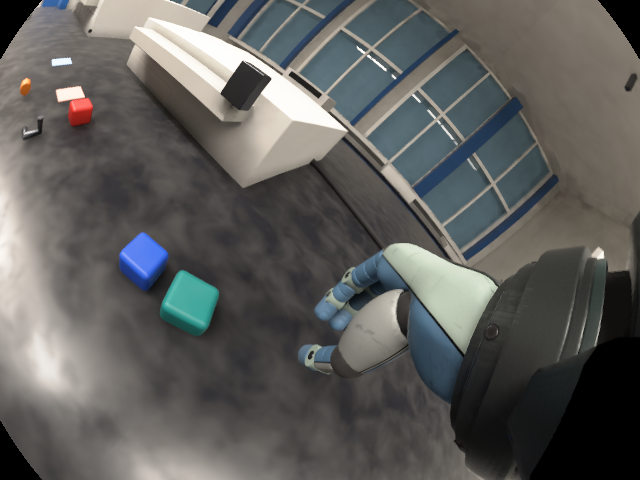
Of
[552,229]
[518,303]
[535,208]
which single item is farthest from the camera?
[535,208]

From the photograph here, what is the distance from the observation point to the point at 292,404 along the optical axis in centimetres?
16.6

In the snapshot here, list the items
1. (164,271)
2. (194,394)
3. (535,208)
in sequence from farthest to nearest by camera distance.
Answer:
(535,208)
(164,271)
(194,394)

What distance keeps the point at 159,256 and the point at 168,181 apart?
0.13 meters

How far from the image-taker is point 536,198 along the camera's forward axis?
2.37 m

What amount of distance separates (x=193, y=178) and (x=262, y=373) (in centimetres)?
24.9

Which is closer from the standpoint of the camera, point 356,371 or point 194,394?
point 356,371

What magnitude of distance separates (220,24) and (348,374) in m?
4.91

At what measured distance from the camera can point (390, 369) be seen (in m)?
0.29

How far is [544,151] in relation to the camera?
7.153 ft

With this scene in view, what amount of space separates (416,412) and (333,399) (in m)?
0.19

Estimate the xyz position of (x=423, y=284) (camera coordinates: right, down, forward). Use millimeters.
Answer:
(34, 15, 67)

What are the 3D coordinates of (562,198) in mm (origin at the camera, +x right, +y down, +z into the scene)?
(4362, -747, 2189)

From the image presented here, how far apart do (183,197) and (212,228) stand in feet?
0.18

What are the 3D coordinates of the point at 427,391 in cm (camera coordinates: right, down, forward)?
(20.2, 28.5, 31.3)

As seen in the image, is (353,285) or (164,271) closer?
(353,285)

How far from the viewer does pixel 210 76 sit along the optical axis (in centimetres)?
22.5

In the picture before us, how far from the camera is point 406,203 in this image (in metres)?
2.32

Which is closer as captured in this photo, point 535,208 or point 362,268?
point 362,268

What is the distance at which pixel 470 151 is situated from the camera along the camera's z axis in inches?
99.56

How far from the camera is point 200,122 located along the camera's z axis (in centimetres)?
28.8

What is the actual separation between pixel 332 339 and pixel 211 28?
15.774 ft

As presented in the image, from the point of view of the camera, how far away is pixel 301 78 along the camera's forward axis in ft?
6.72
